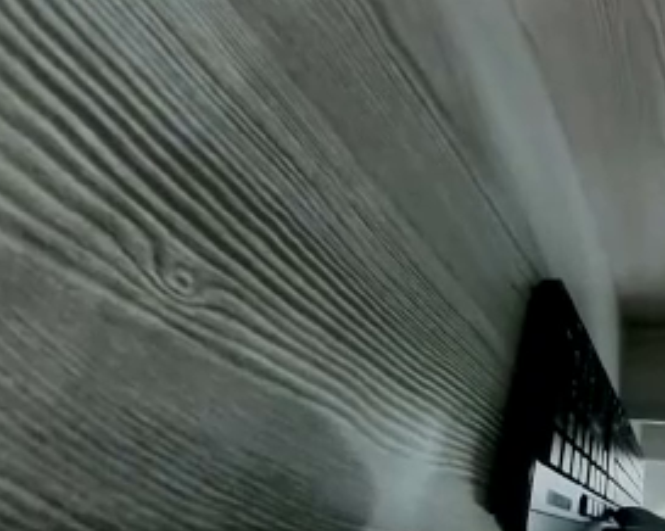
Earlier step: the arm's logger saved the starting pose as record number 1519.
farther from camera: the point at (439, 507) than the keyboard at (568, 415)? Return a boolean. False
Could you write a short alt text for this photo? A tilted close-up of a grey wood-grain surface with a dark keyboard-like object at the lower right.
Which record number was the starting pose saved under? The starting pose was saved as record number 1519.
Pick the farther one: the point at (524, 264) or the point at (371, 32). The point at (524, 264)
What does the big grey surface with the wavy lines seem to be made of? It looks like wood, or a material with a wood-grain pattern.
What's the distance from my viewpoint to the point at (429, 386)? Approx. 11.9 cm
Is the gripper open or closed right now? Can't tell; the gripper isn't clearly visible.
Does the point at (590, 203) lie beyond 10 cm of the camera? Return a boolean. True
